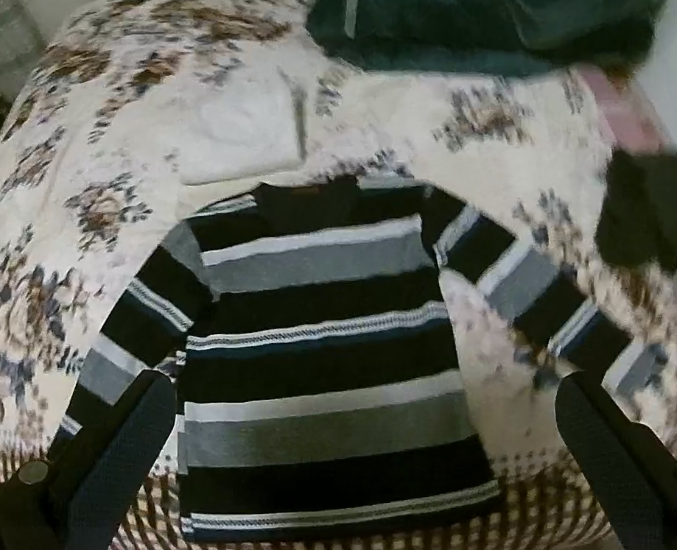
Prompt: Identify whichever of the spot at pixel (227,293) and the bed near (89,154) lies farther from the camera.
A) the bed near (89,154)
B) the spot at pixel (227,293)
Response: A

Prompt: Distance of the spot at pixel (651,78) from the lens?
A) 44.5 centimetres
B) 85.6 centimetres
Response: B

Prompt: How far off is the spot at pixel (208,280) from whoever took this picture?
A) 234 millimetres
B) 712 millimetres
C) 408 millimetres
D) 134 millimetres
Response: B

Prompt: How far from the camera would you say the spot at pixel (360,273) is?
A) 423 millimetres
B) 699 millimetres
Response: B

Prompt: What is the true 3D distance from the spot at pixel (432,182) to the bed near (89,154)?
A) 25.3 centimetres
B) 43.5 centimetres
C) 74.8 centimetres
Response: C

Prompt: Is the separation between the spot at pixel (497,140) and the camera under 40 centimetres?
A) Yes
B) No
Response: B

